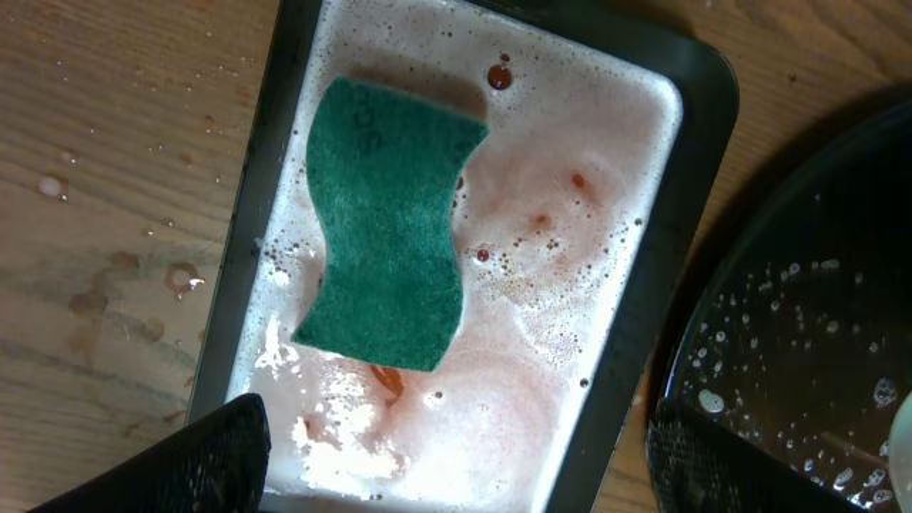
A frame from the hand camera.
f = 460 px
- the green sponge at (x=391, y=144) left-right relation to gripper: Left.
- gripper advance to level with the green sponge: 5.2 inches.
- Image vertical correction to aim the jaws at the green sponge: Up.
